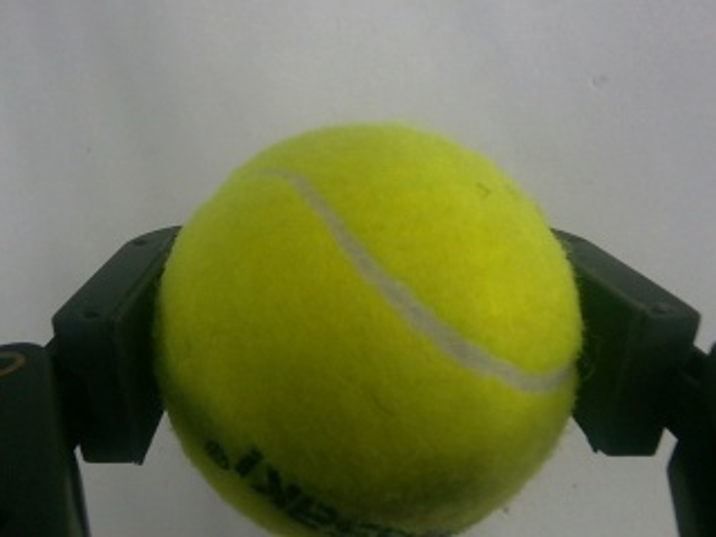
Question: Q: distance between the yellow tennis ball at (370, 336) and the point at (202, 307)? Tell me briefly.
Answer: They're about 2.5 cm apart.

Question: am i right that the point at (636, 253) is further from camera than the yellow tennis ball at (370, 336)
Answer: yes

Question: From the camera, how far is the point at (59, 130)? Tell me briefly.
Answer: Its depth is about 17.3 cm.

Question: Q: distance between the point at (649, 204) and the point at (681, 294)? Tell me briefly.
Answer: Around 3.2 cm.

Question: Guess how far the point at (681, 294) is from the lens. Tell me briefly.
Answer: It's roughly 17.4 cm from the lens.

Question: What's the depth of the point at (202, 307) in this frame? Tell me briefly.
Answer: Its depth is about 6.9 cm.

